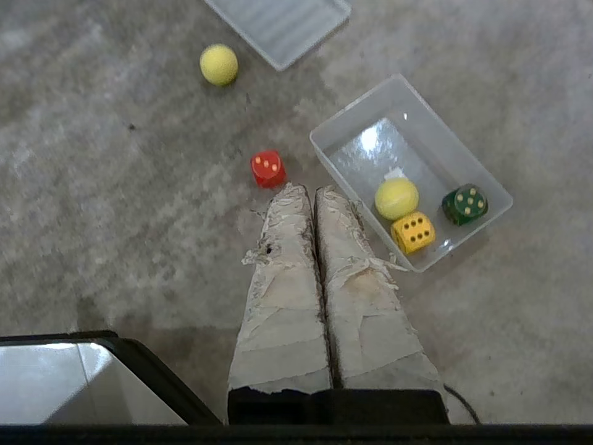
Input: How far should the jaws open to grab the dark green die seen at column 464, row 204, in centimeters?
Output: Close to 6.0 cm.
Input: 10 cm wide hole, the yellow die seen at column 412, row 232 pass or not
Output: yes
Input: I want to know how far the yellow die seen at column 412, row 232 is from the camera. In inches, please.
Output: 22.8 in, roughly.
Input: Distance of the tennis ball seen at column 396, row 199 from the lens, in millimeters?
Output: Estimated at 587 mm.
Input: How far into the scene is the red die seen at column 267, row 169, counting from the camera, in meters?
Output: About 0.626 m.
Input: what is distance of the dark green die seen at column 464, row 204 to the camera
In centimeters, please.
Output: Close to 58.5 cm.
